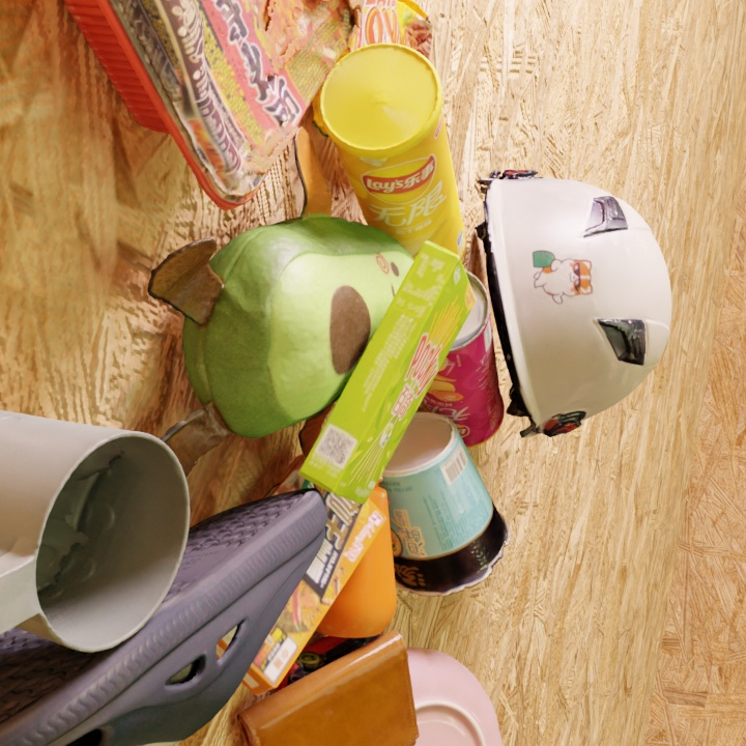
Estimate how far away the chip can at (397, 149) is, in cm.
63.4
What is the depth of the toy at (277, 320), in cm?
56.5
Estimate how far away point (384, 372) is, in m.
0.569
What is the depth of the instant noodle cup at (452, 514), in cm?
77.2
